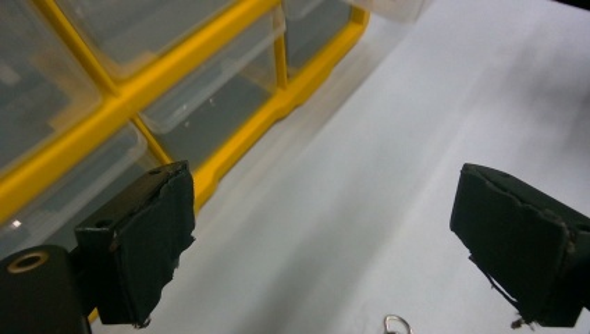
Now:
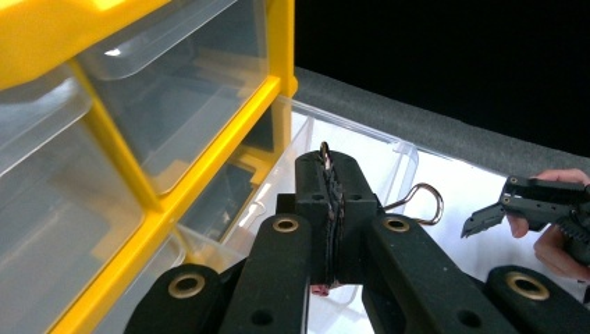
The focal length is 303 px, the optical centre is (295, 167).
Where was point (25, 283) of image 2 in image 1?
out of view
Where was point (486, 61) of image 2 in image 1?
out of view
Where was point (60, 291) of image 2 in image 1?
out of view
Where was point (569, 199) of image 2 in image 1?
out of view
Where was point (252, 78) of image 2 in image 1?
out of view
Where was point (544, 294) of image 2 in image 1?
on the gripper
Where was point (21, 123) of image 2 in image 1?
out of view
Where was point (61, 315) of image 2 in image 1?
out of view
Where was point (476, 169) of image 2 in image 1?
out of view
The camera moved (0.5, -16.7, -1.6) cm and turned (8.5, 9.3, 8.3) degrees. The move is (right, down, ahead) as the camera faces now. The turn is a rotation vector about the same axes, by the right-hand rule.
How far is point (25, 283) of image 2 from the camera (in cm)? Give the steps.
Same point in image 1: out of view, so can't triangulate
Depth ≈ 9.8 cm
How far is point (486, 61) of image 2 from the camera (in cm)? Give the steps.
Same point in image 1: out of view, so can't triangulate
Depth ≈ 101.2 cm
